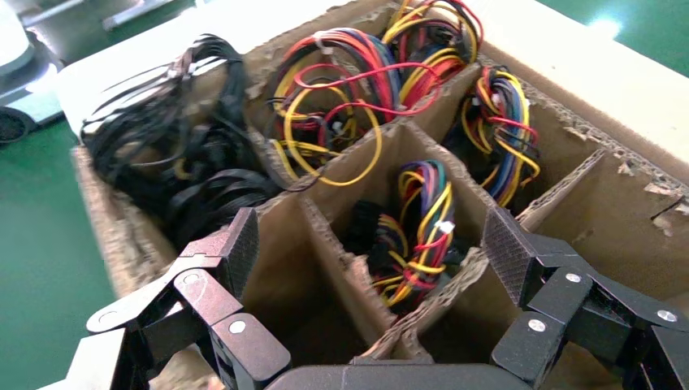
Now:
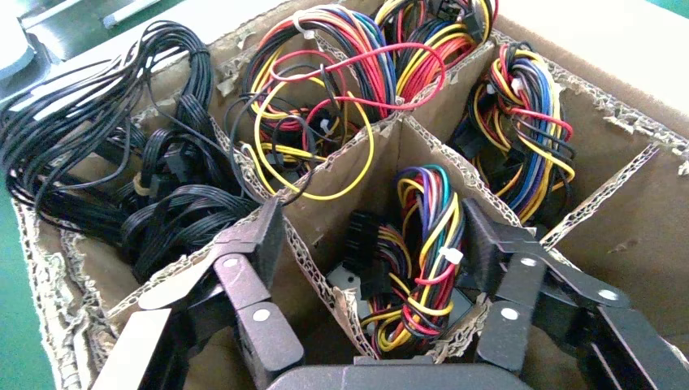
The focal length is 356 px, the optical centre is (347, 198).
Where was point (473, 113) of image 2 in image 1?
[461, 121]
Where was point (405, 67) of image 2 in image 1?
[407, 80]
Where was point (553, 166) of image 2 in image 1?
[523, 163]
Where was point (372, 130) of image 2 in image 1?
[380, 131]
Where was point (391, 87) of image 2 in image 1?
[395, 96]
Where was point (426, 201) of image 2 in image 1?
[426, 188]
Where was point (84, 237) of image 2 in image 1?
[139, 210]
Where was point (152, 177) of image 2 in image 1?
[194, 163]
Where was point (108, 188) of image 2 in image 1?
[149, 173]
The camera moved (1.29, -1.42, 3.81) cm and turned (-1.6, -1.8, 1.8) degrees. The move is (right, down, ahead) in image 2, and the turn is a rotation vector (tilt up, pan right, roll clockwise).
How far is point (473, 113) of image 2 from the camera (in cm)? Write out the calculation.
Match in image 1: (461, 121)
Lens distortion: small
With the camera's turn undone = (461, 121) rotated by (1.6, 1.8, -1.8) degrees = (472, 106)
Shift in y = 106 - 113 = -7 px, too small to triangulate
Depth by eye ~ 21.4 cm
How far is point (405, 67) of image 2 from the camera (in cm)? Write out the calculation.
Match in image 1: (407, 80)
Lens distortion: small
With the camera's turn undone = (407, 80) rotated by (1.6, 1.8, -1.8) degrees = (415, 66)
Shift in x = 415 - 405 = 10 px
Pixels from centre = 415 - 347 = 68 px
Depth = (focal length * move right - pixels from centre * move ahead) / shift = (356 * 1.29 - 68 * 3.81) / 10 = (459.24 - 259.08) / 10 = 200.16 / 10 = 20.0 cm
